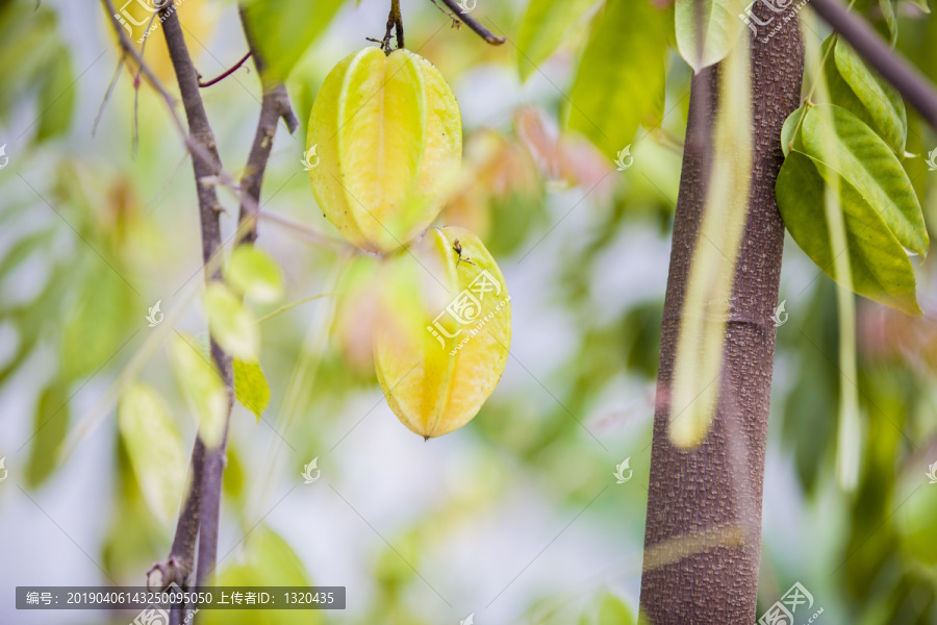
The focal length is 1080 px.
How far off is the hanging fruit cluster from whoever took this picture?
Options: 0.443 meters | 0.736 meters | 0.267 meters | 1.221 meters
0.443 meters
What's the z-distance of the point at x=432, y=183 from the camera?
Options: 0.860 meters | 0.450 meters
0.450 meters
Please report the distance between the lens and the blurred green leaf at x=861, y=206.
Options: 0.229 meters | 0.463 meters
0.463 meters
Find the real distance, not the image one, between the hanging fruit cluster at x=390, y=217 and the blurred green leaf at x=861, y=206.
Options: 0.436 meters | 0.201 meters
0.201 meters
From this vantage point, how far off is the point at x=779, y=99?
Options: 0.492 meters | 0.225 meters | 1.074 meters
0.492 meters
